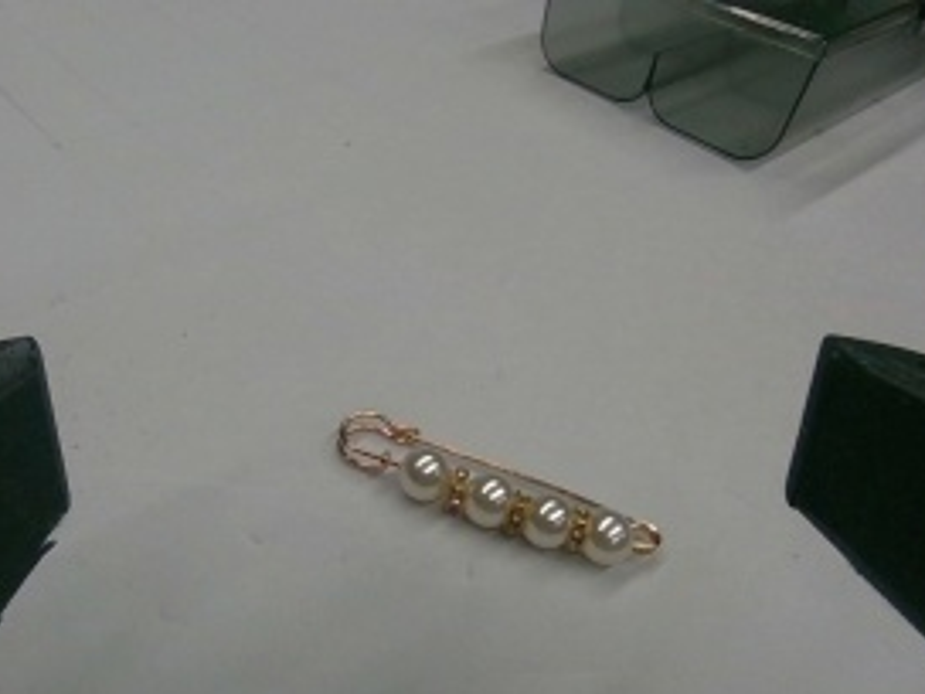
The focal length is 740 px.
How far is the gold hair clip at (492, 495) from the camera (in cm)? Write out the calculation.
Physical size ≈ 7.2 cm
Opposite edges: (338, 432), (637, 554)
Size in the image = √((637 - 338)² + (554 - 432)²) = 323 px
Depth = focal length · physical size / size in the image = 740 · 7.2 / 323 = 16.5 cm
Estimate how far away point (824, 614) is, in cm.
15.6
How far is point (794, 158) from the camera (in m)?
0.30
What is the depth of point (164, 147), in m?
0.27
